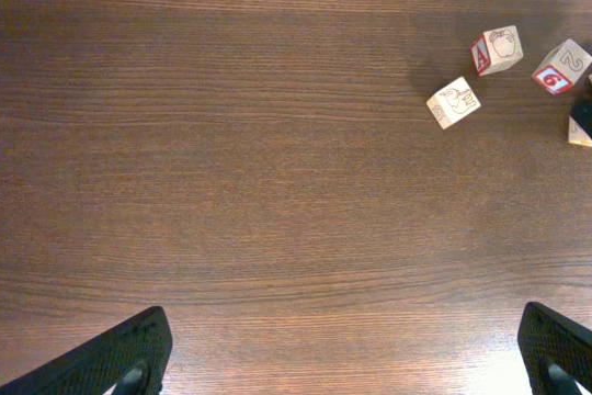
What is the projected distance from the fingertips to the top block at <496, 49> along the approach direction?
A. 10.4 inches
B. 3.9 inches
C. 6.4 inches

A

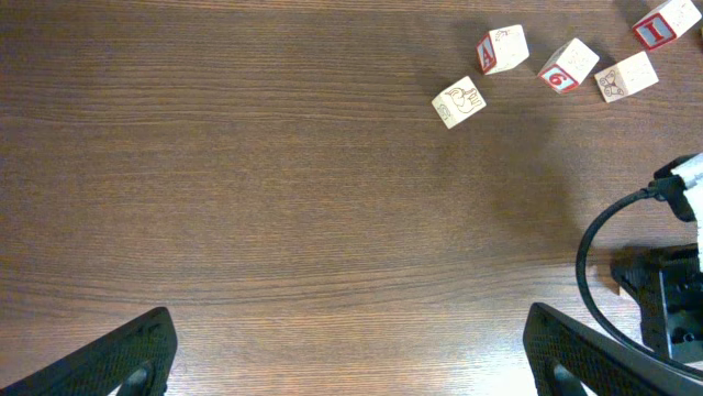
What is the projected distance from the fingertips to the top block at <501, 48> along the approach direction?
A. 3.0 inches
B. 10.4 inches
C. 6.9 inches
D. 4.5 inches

B

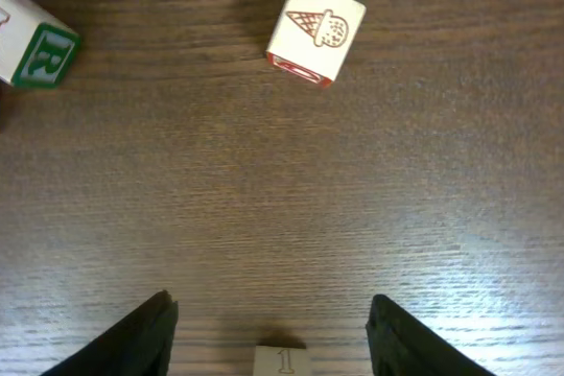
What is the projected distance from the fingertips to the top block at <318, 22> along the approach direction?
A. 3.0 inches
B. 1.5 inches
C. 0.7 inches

A

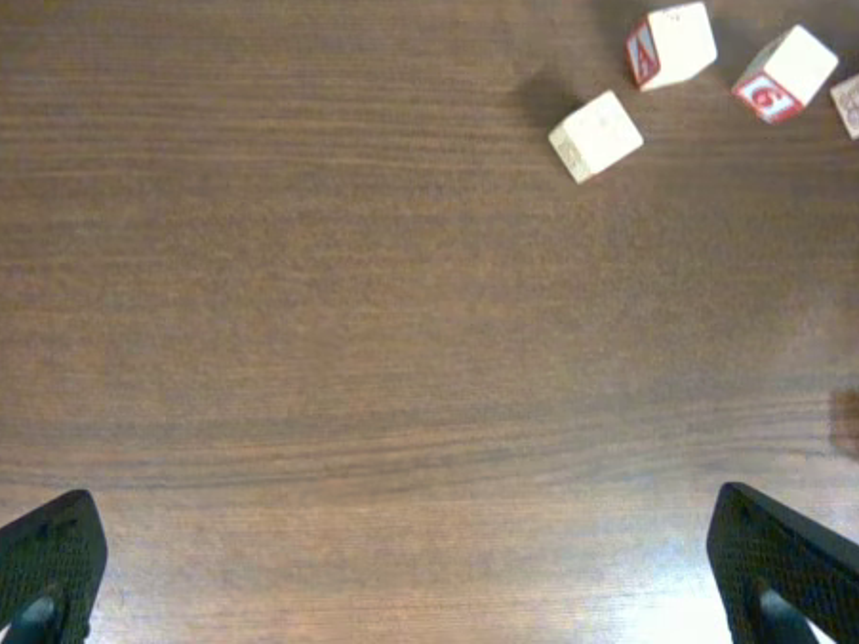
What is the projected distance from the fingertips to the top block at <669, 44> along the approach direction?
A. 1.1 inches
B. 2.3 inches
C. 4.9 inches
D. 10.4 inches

D

